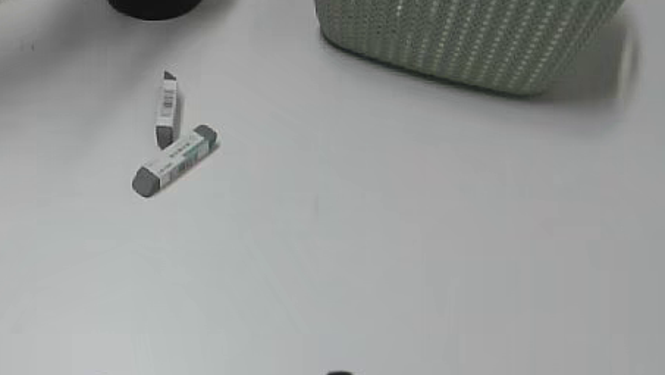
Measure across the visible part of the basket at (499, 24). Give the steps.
Real size ≈ 17.3 cm
Opposite edges: (322, 26), (601, 26)
Size in the image = 601 - 322 = 279 px
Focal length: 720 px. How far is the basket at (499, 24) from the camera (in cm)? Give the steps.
Distance from the camera = focal length · real size / size in the image = 720 · 17.3 / 279 = 44.6 cm
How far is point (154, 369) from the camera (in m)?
0.37
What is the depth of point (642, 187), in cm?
43.9
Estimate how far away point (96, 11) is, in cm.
53.0
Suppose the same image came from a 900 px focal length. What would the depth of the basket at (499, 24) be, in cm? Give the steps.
Distance from the camera = focal length · real size / size in the image = 900 · 17.3 / 279 = 55.8 cm
